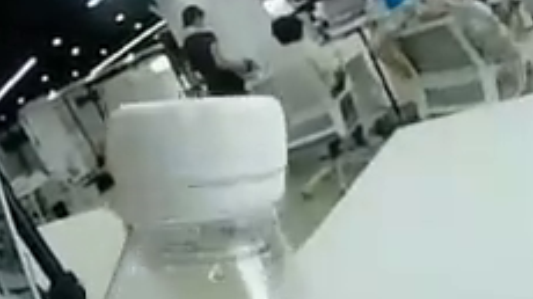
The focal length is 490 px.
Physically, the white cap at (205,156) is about 1.2 inches in length.
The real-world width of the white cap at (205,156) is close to 0.8 inches.
